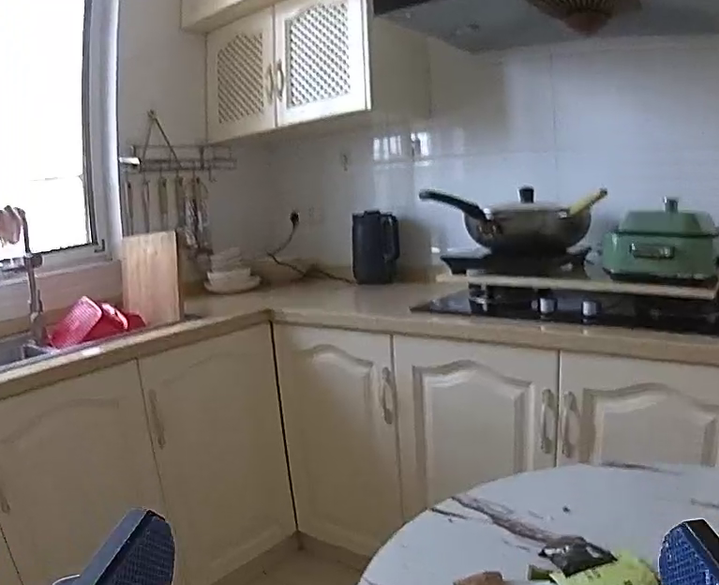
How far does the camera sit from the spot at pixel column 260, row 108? Roughly 2000 mm.
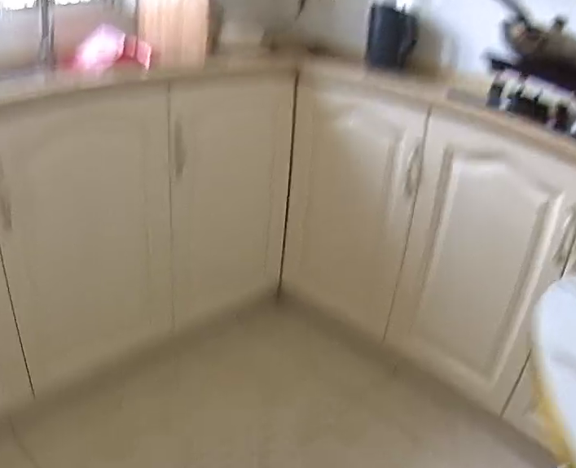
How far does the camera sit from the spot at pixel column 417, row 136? Roughly 1238 mm.
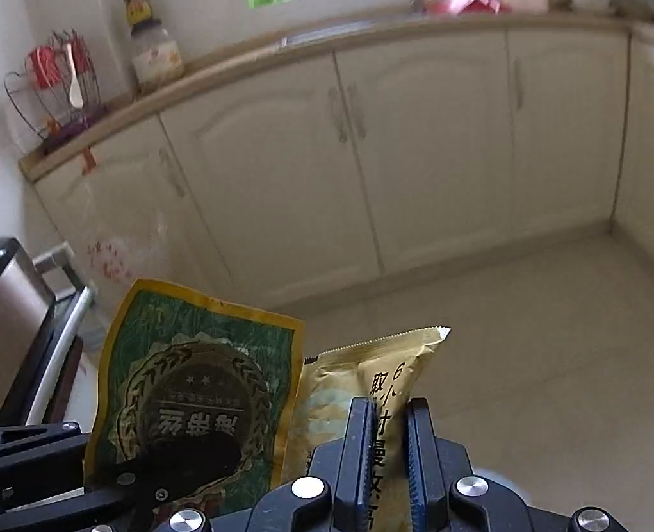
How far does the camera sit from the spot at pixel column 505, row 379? Roughly 886 mm.
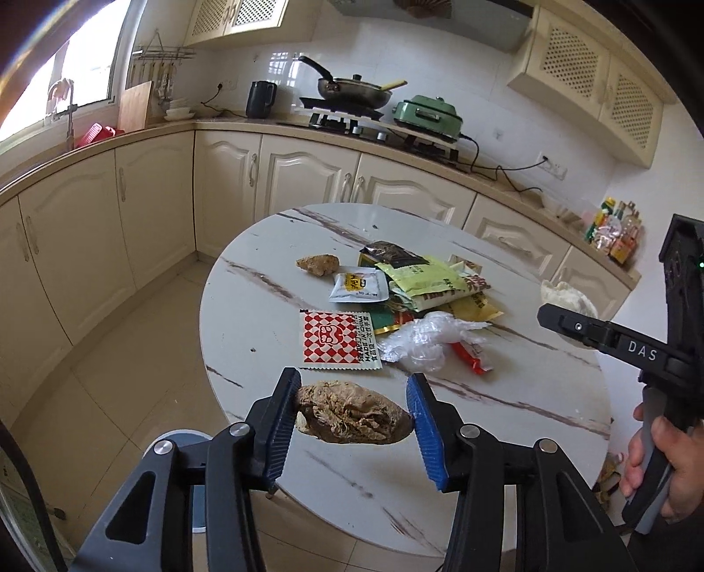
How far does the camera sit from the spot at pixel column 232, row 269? Roughly 282 mm.
